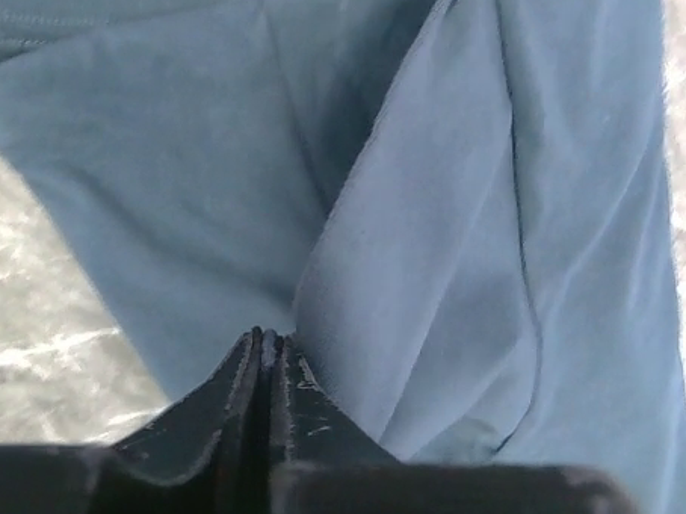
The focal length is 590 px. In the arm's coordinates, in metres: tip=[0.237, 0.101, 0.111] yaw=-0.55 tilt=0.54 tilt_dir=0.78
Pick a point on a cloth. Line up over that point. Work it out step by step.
Cloth: at (538, 213)
Spot straight below the gripper: (247, 233)
Offset right in the image ≈ 0.104 m
Offset up in the image ≈ 0.016 m
Image right, in the arm's axes = (cos(yaw), sin(yaw)) = (cos(-0.55), sin(-0.55)) = (0.853, -0.523)
Image up, in the arm's axes = (-sin(yaw), cos(yaw)) = (0.523, 0.853)
Move = offset right × image right + offset up × image up = 0.104 × (0.853, -0.523) + 0.016 × (0.523, 0.853) = (0.097, -0.041) m
Target = tip + move = (0.237, 0.101) + (0.097, -0.041) = (0.334, 0.060) m
Length of the move = √(0.097² + (-0.041)²) = 0.105 m
Already lined up (within 0.02 m)? 0.105 ≥ 0.02, so no
